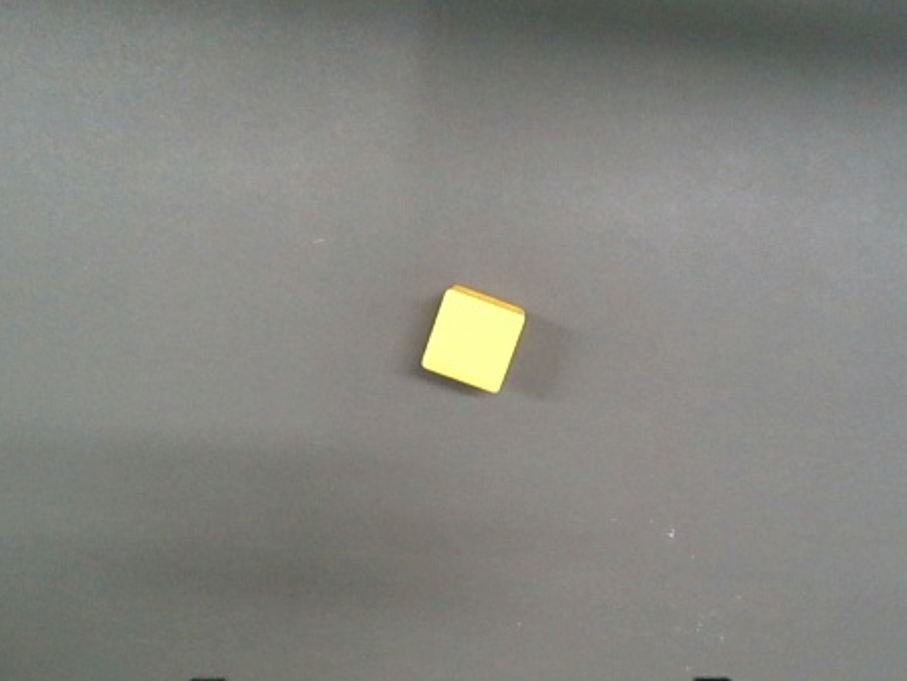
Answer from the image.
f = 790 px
Side to side, the width of the yellow block located at (476, 329) is about 0.05 m.
The range from the camera to the yellow block located at (476, 329) is 0.47 m.
